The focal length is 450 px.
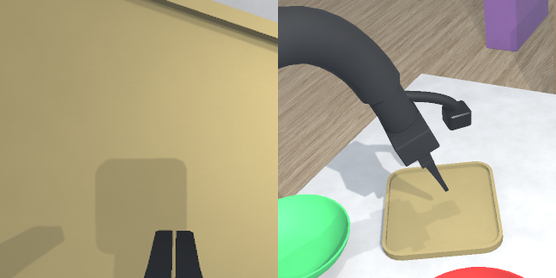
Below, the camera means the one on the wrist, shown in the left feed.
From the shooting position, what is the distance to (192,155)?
0.169 metres

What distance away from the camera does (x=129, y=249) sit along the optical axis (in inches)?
6.80

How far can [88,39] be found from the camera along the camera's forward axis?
17.8cm

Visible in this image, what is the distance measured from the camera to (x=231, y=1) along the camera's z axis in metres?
0.171

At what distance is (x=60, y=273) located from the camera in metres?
0.178

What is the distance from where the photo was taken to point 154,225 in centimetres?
17.1

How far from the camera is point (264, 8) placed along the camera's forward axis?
169 millimetres

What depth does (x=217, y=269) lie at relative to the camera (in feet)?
0.545

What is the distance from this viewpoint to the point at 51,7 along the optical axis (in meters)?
0.181
